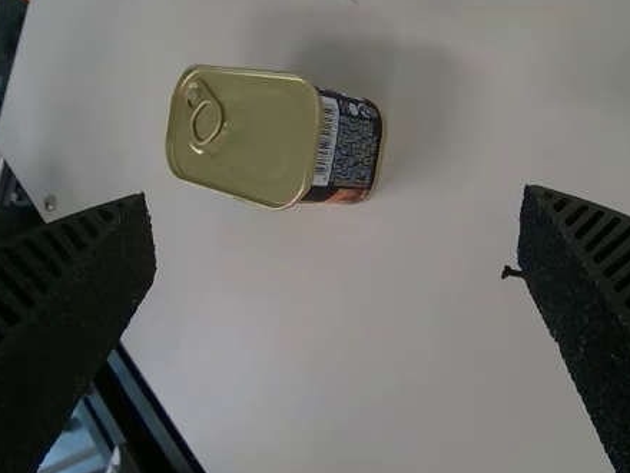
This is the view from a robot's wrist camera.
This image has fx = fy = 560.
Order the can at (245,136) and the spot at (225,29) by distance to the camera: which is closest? That's the can at (245,136).
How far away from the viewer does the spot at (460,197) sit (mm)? Roughly 232 millimetres from the viewpoint.
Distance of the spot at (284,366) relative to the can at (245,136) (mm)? Close to 126 millimetres.
